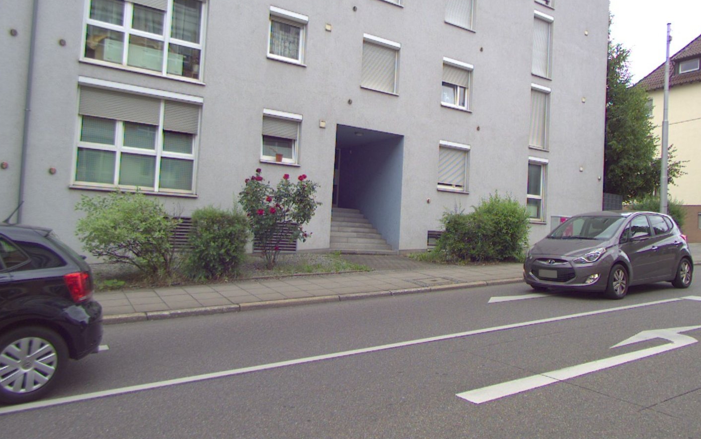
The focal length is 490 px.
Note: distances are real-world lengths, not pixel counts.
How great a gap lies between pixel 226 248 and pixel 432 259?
630 centimetres

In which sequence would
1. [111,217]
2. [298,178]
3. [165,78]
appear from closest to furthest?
[111,217] < [165,78] < [298,178]

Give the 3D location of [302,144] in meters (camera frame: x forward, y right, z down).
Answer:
(13.69, -1.35, -2.03)

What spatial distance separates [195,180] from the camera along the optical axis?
1218 cm

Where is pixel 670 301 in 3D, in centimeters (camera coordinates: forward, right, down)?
(819, 529, 130)

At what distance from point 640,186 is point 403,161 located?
13879 mm

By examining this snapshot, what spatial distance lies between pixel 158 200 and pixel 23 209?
8.98 ft

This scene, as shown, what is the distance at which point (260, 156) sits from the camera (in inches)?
515

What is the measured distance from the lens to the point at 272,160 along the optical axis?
520 inches

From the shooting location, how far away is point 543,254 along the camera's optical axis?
33.1 feet

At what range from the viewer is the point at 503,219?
14.0 metres

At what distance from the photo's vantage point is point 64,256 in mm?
4824

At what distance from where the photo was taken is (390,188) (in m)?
15.9

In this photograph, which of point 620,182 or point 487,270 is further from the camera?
point 620,182

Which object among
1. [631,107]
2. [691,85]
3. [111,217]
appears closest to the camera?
[111,217]

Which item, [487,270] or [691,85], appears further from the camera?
[691,85]

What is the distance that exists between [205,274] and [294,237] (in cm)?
396

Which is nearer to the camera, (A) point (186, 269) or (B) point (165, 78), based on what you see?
(A) point (186, 269)

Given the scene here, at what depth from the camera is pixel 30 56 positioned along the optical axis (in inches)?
404

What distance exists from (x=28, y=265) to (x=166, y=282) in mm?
5230

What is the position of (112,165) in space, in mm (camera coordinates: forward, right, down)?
(11336, -5594, -1206)

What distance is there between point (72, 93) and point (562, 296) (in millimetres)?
10956

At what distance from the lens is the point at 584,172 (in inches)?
811
